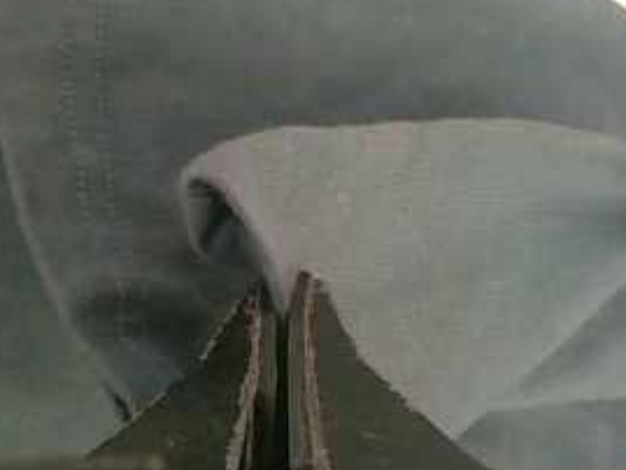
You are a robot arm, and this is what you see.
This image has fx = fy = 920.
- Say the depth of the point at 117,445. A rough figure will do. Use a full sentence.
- The distance from the camera to the point at 117,445 is 9 cm.
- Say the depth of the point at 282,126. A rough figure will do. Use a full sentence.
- The distance from the camera to the point at 282,126 is 18 cm.
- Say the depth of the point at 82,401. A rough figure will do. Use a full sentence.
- The distance from the camera to the point at 82,401 is 18 cm.
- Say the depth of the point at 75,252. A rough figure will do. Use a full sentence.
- The distance from the camera to the point at 75,252 is 17 cm.
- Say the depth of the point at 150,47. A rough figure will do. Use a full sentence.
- The distance from the camera to the point at 150,47 is 17 cm.
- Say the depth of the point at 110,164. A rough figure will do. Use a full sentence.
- The distance from the camera to the point at 110,164 is 17 cm.
